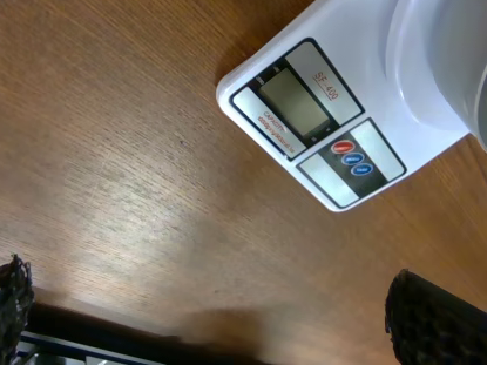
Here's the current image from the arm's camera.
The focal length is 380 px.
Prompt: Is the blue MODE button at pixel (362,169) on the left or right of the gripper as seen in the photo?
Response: right

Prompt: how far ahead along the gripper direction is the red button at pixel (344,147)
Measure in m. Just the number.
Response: 0.155

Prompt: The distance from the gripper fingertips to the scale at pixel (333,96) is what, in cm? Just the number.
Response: 15.9

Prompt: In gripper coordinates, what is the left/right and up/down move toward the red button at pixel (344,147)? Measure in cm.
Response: 8.5 to the right, then 3.3 down

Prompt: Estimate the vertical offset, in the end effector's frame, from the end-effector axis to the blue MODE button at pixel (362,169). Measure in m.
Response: 0.054 down

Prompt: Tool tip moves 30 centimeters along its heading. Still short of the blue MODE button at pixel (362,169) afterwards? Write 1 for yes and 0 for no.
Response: 0

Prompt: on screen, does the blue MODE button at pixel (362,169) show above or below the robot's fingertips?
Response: above

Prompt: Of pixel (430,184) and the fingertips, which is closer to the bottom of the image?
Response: the fingertips

